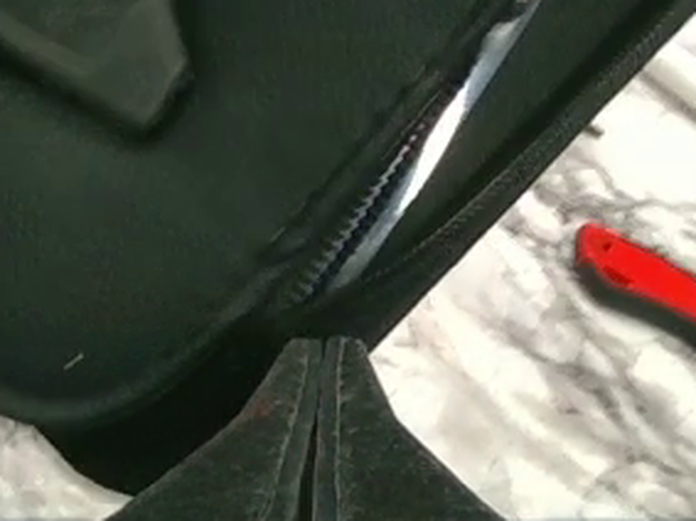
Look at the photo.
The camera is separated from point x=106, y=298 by 15 cm.
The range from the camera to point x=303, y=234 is 14 cm.
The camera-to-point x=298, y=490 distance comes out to 9 cm.
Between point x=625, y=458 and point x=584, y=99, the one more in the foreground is point x=584, y=99.
